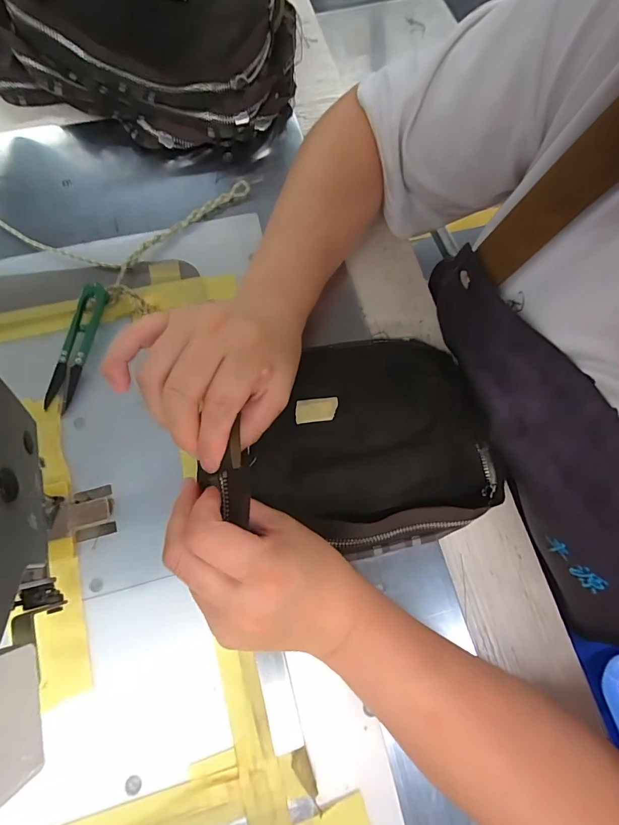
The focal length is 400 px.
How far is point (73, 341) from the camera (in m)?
0.302
